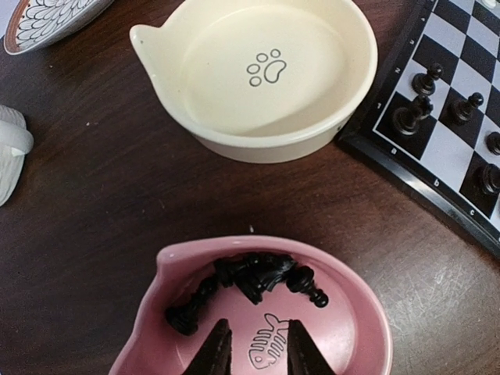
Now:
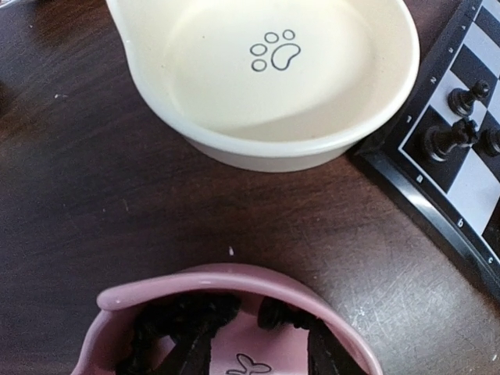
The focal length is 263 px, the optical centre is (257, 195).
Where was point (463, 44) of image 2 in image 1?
[423, 35]
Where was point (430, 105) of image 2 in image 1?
[396, 91]
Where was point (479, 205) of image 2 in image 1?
[452, 166]
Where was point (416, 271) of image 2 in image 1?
[408, 230]
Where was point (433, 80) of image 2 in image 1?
[397, 70]
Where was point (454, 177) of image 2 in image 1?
[424, 146]
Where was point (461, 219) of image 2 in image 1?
[436, 179]
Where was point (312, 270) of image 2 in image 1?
[318, 237]
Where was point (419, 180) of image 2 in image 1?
[393, 152]
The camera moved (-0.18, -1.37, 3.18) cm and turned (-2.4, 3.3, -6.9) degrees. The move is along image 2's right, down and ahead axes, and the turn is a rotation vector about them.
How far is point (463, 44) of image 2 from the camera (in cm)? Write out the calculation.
In image 1: (423, 35)
Lens distortion: too large to triangulate
Depth by eye ≈ 10.7 cm
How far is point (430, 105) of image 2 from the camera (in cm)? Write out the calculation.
In image 1: (396, 91)
Lens distortion: too large to triangulate
Depth by eye ≈ 10.5 cm
